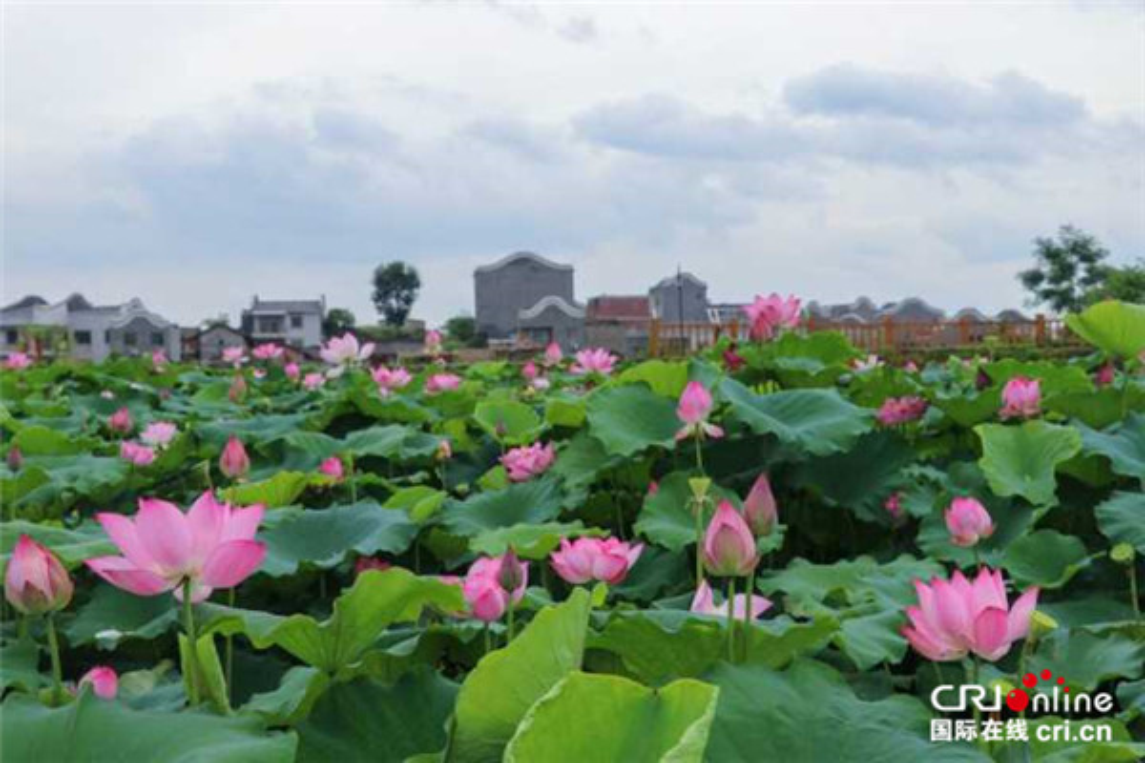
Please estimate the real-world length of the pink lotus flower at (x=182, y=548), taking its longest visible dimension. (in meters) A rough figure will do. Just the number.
0.2
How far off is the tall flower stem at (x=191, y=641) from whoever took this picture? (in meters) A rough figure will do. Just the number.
2.5
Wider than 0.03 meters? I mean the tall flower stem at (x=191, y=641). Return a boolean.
false
